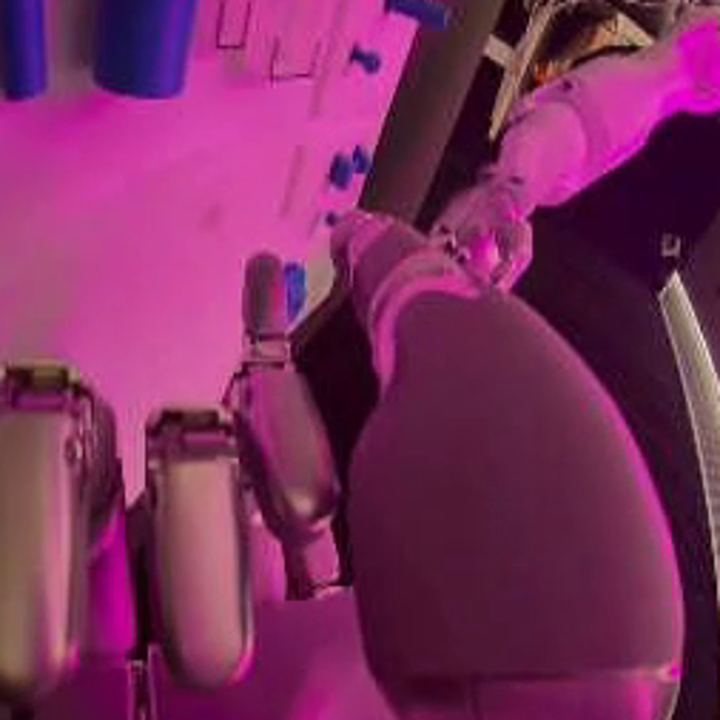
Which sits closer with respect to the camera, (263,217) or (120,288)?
(120,288)

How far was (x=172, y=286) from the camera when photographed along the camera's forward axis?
203mm

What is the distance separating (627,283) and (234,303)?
2.857 m

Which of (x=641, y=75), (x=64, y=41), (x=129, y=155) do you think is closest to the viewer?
(x=64, y=41)

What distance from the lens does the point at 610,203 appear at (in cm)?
237.0

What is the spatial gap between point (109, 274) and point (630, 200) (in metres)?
3.096

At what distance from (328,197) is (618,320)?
2.212m

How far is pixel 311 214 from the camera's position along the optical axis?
33.4 centimetres

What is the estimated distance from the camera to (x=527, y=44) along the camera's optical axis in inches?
52.89

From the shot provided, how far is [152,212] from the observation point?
0.162 m

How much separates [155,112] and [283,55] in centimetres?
7.5

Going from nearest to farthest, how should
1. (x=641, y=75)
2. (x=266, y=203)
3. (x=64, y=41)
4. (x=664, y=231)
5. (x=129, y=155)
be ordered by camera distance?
1. (x=64, y=41)
2. (x=129, y=155)
3. (x=266, y=203)
4. (x=641, y=75)
5. (x=664, y=231)

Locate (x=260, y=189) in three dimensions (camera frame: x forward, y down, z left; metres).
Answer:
(0.242, -0.092, 0.066)

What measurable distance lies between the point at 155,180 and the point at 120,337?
0.070m

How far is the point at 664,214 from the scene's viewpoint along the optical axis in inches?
86.57

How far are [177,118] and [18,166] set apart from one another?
2.92 inches

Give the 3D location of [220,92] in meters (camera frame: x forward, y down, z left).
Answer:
(0.162, -0.105, 0.067)

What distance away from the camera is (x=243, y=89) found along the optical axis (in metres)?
0.176

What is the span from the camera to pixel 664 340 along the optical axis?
2.139 metres

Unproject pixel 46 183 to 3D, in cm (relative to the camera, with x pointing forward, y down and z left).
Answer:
(10.5, -5.2, 11.2)

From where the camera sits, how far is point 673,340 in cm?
222.1

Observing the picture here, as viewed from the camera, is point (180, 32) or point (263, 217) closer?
point (180, 32)

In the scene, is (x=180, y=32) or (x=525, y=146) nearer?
(x=180, y=32)
